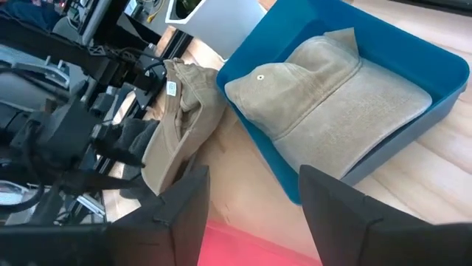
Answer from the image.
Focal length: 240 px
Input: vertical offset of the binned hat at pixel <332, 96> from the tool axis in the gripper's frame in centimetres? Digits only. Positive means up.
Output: 0.9
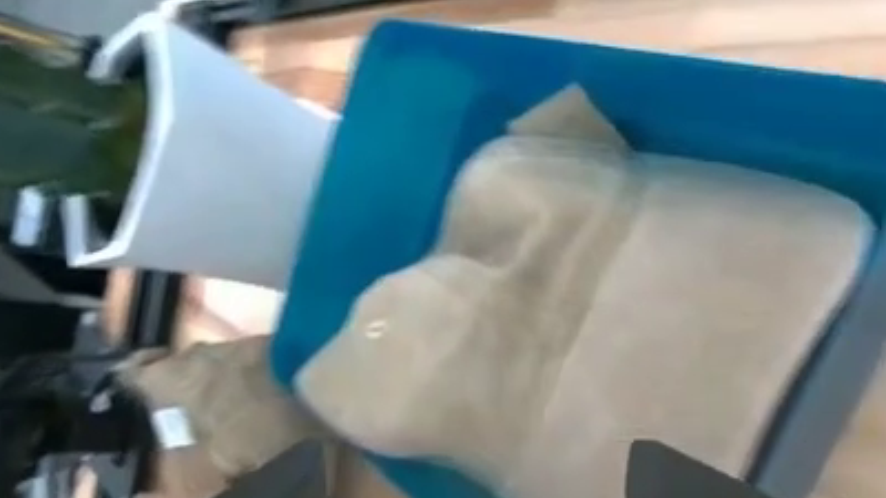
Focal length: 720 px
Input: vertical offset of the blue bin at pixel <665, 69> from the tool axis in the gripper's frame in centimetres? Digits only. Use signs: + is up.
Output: 6.0
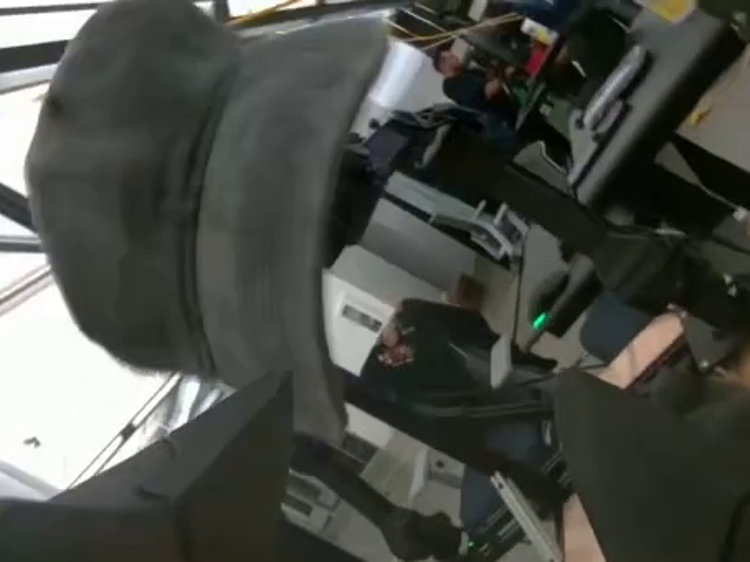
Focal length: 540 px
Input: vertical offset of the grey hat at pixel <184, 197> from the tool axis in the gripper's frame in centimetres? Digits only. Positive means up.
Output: 1.7
